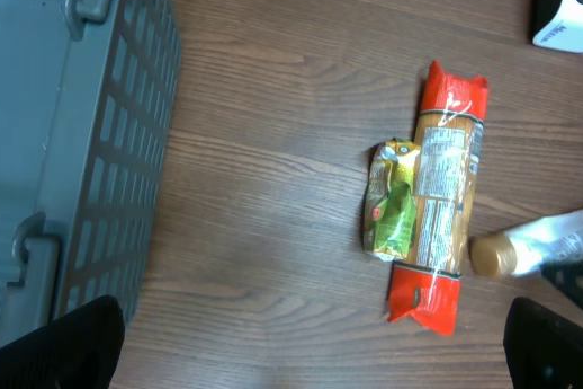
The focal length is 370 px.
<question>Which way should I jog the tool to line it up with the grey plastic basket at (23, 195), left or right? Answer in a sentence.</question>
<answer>To grasp the grey plastic basket at (23, 195), the jaws have to slide left.</answer>
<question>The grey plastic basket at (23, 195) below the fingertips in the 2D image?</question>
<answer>No.</answer>
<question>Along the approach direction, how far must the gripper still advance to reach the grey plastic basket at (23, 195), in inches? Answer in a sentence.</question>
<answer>Along the gripper's pointing direction, the grey plastic basket at (23, 195) lies ahead of the fingertips by 11.0 in.</answer>
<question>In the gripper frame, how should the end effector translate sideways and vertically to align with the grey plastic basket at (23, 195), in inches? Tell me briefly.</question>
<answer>Shift 12.3 in left and 4.3 in down.</answer>
